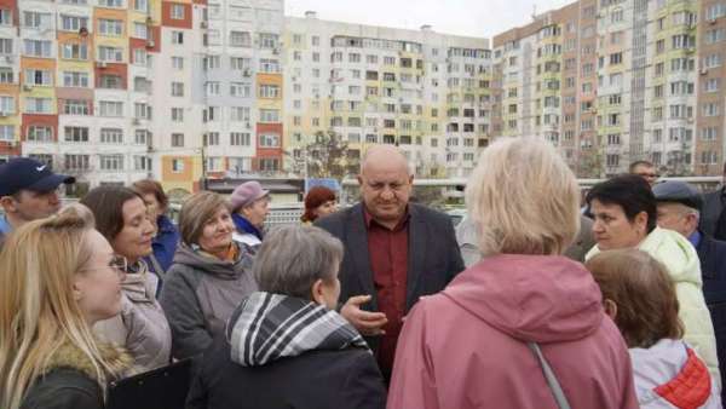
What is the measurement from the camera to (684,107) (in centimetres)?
5441

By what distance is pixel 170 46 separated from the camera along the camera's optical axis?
152 feet

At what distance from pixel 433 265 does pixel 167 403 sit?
1676 mm

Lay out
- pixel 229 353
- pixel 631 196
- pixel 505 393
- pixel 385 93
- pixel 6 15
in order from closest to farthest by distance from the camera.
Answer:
pixel 505 393
pixel 229 353
pixel 631 196
pixel 6 15
pixel 385 93

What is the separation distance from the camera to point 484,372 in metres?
1.62

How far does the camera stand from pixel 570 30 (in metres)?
66.9

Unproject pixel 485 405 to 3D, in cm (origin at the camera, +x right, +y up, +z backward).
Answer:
(32, -53, -162)

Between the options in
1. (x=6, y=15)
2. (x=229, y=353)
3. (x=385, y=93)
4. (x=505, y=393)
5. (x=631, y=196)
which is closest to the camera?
(x=505, y=393)

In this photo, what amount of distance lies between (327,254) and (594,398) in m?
0.99

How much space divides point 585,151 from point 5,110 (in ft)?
167

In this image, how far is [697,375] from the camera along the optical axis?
2170 mm

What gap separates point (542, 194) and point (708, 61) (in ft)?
196

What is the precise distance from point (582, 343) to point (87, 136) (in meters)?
46.9

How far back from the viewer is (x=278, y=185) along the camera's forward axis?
3869cm

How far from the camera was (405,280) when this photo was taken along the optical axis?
347 cm

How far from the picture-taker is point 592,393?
1.68 meters

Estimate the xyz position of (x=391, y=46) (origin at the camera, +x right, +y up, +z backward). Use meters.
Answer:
(3.21, 17.81, -70.06)

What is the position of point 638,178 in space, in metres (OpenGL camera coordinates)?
(1.51, 0.14, -3.40)

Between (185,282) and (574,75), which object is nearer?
(185,282)

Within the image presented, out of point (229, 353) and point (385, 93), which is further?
point (385, 93)

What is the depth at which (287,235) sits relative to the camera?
89.1 inches

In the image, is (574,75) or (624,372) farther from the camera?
(574,75)

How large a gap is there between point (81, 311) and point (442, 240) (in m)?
2.10
